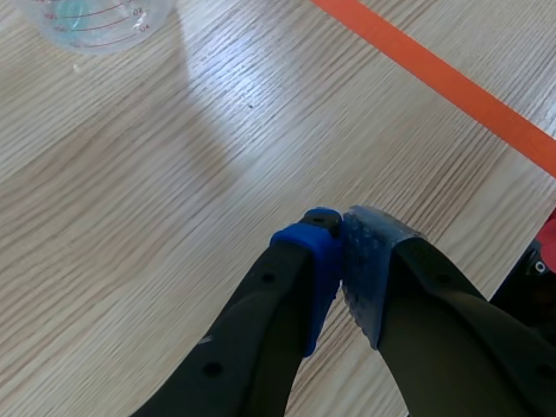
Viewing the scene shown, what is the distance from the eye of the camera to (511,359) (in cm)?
6.5

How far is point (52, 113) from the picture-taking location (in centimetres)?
23.5

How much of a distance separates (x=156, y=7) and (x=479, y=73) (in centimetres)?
17.7

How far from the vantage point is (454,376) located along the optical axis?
77 mm

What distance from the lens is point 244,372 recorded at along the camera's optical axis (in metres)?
0.066

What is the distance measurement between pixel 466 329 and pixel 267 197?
0.153m

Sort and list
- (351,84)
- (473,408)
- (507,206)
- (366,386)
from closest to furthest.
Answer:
(473,408), (366,386), (507,206), (351,84)

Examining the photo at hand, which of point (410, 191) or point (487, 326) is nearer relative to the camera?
point (487, 326)

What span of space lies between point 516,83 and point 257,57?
0.471 ft

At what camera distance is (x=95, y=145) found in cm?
22.9

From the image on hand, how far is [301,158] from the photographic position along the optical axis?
22.9cm

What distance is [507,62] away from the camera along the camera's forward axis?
0.256m

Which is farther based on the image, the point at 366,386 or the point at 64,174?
the point at 64,174

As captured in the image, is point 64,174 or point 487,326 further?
point 64,174

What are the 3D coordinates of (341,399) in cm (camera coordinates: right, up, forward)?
(2.6, -7.8, 18.8)

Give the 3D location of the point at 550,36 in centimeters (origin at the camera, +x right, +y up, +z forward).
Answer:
(16.1, 10.2, 26.4)

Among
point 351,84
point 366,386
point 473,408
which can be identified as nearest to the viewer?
point 473,408

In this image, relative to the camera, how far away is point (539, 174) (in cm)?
22.9

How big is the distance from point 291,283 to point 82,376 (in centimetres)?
13.9

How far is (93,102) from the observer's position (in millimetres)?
238

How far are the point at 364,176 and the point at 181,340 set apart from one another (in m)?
0.112

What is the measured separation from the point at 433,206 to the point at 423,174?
0.017m

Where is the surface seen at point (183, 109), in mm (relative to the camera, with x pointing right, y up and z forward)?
(-47, 50, 238)
